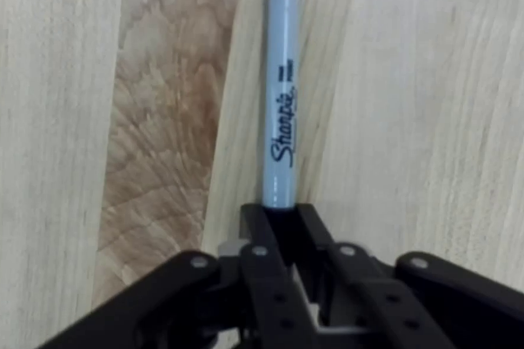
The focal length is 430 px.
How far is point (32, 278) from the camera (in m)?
0.181
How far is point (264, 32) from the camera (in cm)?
16.5
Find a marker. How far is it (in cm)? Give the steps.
Location: (278, 179)
Endpoints: (266, 92), (296, 93)
Size in the image = sqrt((296 - 266)^2 + (93 - 92)^2) = 30 px
Actual size: about 1.1 cm
Depth = focal length * actual size / size in the image = 430 * 1.1 / 30 = 15.8 cm
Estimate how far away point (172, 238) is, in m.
0.178
